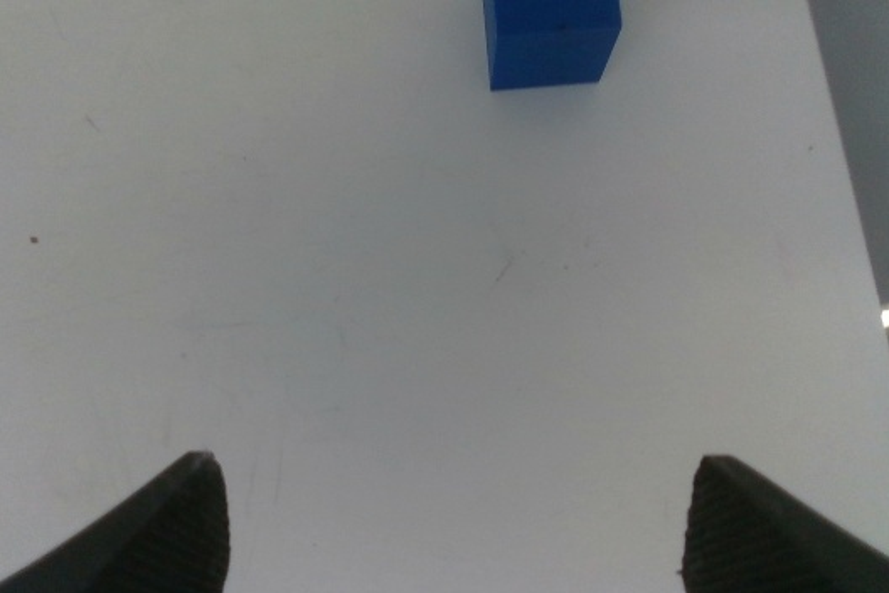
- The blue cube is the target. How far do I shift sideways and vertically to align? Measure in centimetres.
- Right: 4.6 centimeters, then up: 6.4 centimeters.
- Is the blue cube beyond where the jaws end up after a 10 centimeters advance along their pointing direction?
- Yep.
